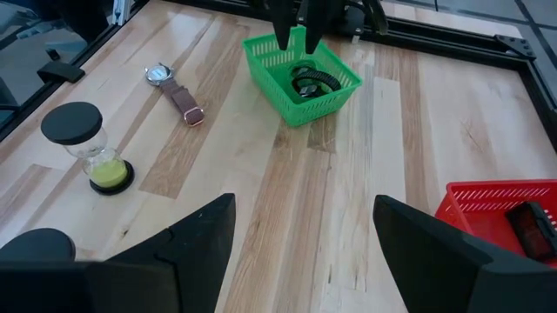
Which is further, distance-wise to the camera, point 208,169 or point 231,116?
point 231,116

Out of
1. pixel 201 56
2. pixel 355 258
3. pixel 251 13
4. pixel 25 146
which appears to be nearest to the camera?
pixel 355 258

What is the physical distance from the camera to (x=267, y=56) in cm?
44.3

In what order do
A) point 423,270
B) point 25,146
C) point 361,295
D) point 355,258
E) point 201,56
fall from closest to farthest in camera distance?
1. point 423,270
2. point 361,295
3. point 355,258
4. point 25,146
5. point 201,56

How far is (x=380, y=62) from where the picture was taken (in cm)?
50.6

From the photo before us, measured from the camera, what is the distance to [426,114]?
1.434ft

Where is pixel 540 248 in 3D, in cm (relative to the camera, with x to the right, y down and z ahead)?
(27.8, 9.7, 29.8)

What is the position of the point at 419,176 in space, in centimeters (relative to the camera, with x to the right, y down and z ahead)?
(18.3, 2.5, 36.7)

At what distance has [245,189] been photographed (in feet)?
1.095

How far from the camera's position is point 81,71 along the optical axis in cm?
41.7

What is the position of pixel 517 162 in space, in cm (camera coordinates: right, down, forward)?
(33.8, 0.7, 39.6)

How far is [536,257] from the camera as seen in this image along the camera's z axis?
30.1 cm

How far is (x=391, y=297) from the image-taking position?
10.92 inches

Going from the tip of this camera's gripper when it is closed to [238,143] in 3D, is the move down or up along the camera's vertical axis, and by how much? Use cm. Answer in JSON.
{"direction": "up", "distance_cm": 3.7}

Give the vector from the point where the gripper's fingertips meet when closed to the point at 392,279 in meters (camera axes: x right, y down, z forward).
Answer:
(0.105, 0.107, 0.178)

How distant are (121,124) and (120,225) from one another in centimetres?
14.6

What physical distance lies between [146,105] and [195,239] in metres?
0.380

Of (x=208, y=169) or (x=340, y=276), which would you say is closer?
(x=340, y=276)

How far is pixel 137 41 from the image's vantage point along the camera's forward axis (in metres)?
0.481

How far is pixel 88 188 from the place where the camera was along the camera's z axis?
0.318 meters

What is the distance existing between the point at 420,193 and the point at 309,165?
14.3 cm

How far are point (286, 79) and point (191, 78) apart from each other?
0.488 feet

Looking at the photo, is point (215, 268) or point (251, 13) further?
point (251, 13)

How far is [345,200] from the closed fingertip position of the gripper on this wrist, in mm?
240

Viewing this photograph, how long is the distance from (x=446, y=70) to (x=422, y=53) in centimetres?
5.7

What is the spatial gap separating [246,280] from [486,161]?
1.179ft

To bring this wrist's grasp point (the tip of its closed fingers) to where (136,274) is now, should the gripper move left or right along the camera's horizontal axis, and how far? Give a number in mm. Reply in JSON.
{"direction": "left", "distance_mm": 34}
